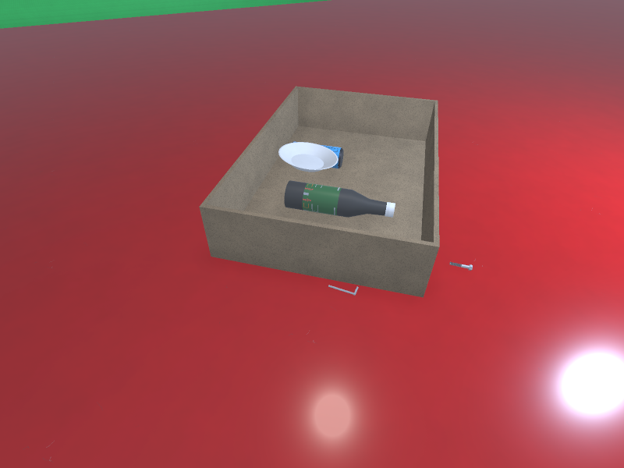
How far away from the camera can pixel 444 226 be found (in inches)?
31.25

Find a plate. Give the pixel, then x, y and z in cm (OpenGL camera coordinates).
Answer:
[308,156], at (-0.9, 19.1, -92.0)

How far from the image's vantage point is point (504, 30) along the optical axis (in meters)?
2.105

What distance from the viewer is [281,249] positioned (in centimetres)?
65.8

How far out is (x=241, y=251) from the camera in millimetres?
688

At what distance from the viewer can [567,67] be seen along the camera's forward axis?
161.7 cm

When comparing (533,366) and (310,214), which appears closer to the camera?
(533,366)

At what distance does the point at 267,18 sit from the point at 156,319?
2.228 meters

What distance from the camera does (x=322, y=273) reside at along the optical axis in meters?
0.671

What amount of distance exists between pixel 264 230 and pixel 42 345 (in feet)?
1.251

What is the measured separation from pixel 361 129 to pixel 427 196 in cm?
40.7

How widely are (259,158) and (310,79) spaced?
75.3 cm

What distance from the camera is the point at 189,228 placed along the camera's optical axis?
780mm

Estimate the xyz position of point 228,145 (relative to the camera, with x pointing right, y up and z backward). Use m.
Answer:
(-0.238, 0.251, -1.057)

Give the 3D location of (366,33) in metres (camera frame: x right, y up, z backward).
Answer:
(0.296, 1.096, -2.036)

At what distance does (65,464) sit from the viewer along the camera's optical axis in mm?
449

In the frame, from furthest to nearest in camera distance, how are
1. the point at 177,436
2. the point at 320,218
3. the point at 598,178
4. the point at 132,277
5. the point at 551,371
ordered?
the point at 598,178 > the point at 320,218 > the point at 132,277 > the point at 551,371 > the point at 177,436

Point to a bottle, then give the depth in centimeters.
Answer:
[333,200], 77.4 centimeters

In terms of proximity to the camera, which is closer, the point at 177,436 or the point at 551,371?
the point at 177,436
